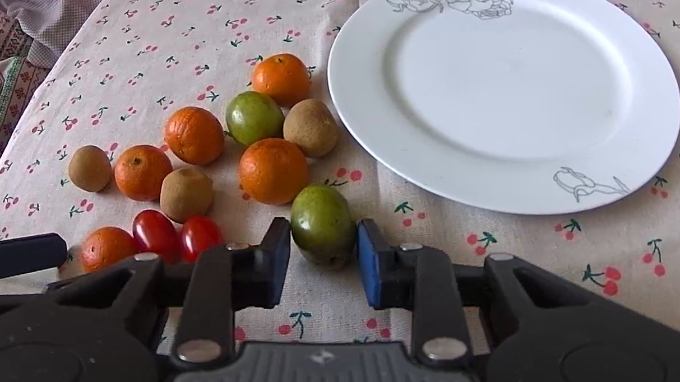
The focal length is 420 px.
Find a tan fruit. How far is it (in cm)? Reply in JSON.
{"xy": [309, 126], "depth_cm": 19.7}
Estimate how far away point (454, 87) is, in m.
0.22
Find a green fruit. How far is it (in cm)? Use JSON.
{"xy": [253, 113], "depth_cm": 20.5}
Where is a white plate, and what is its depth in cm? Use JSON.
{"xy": [509, 91], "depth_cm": 20.6}
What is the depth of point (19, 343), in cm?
4.7
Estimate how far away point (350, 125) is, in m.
0.19
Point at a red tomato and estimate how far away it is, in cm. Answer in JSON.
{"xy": [157, 234], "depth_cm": 17.6}
